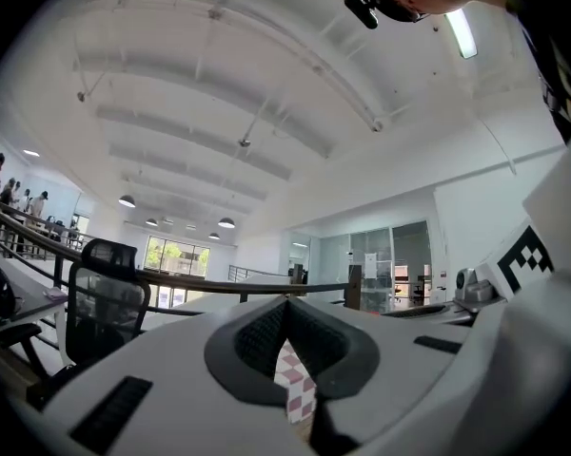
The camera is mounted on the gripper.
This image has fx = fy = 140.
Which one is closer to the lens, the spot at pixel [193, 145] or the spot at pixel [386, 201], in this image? The spot at pixel [386, 201]
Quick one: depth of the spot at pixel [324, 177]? About 3.02m
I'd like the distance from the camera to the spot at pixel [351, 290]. About 1.88m
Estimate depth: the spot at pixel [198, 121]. About 2.46m
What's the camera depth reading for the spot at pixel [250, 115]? About 2.30m
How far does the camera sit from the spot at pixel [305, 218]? About 3.34m
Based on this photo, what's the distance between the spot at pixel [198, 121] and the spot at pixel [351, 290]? About 4.42m
